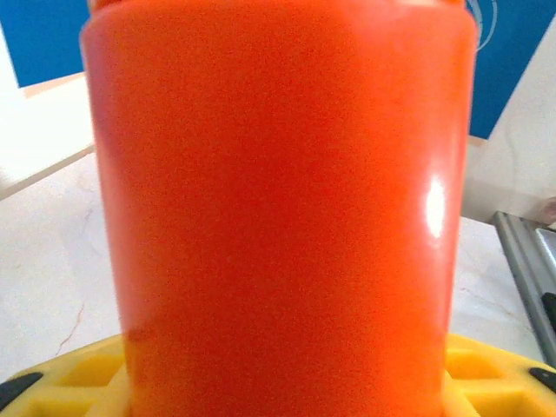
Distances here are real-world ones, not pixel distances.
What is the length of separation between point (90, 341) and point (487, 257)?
0.540 meters

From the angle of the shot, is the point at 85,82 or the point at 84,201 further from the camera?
the point at 85,82

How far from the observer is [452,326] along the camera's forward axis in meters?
0.401

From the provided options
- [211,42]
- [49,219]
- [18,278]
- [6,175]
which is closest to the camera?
[211,42]

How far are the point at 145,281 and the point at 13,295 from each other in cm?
39.5

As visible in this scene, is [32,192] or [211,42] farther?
[32,192]

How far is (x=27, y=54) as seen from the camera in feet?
1.527

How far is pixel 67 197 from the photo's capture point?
490 millimetres

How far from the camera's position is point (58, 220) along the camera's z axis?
0.448 m

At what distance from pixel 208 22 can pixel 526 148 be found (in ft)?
2.255

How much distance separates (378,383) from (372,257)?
20mm

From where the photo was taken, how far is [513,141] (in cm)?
57.5

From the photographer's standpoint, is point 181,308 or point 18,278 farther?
point 18,278

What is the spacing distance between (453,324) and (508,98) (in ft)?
1.254

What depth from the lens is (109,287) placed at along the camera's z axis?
0.374 meters

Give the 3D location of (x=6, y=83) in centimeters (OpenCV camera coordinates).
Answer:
(-36.2, -16.5, 45.0)

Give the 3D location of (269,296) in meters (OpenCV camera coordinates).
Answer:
(-0.001, 0.013, 0.050)

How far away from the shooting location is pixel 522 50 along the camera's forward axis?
19.97 inches

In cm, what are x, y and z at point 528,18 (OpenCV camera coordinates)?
(35.8, -27.1, 48.5)

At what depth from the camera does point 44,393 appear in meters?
0.057

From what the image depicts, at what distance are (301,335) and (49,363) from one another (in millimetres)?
52

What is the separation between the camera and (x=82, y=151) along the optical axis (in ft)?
1.979

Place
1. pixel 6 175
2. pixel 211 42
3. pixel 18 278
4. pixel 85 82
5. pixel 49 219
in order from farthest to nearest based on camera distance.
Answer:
pixel 85 82 > pixel 6 175 > pixel 49 219 > pixel 18 278 > pixel 211 42
